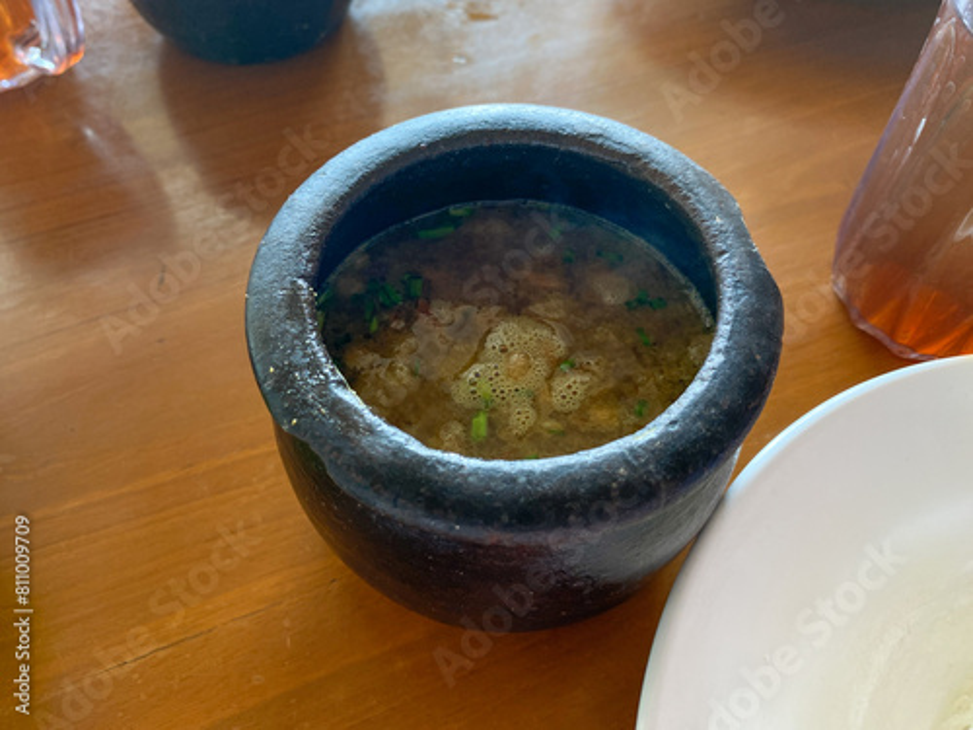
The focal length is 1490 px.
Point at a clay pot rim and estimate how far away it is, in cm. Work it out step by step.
Position in the image: (497, 479)
Opposite edges: (248, 324), (777, 343)
Span in pixels = √((777 - 248)² + (343 - 324)²) = 529 px
Physical span ≈ 13.0 cm
Depth = focal length · physical span / span in pixels = 1490 · 13.0 / 529 = 36.6 cm
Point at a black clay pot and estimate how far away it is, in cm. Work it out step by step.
Position in the image: (528, 503)
Opposite edges: (489, 627), (528, 106)
Span in pixels = √((528 - 489)² + (627 - 106)²) = 522 px
Physical span ≈ 13.0 cm
Depth = focal length · physical span / span in pixels = 1490 · 13.0 / 522 = 37.1 cm
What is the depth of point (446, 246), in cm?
43.3
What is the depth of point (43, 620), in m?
0.432
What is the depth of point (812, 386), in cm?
48.9
